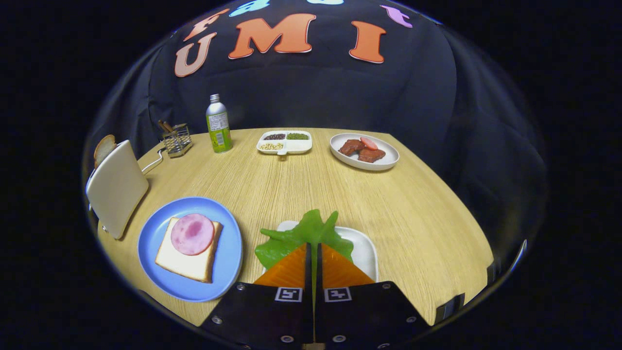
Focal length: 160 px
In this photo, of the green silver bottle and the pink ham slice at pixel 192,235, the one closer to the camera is the pink ham slice.
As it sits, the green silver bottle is eight inches tall.
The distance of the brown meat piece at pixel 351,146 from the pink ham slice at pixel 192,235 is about seventeen inches.
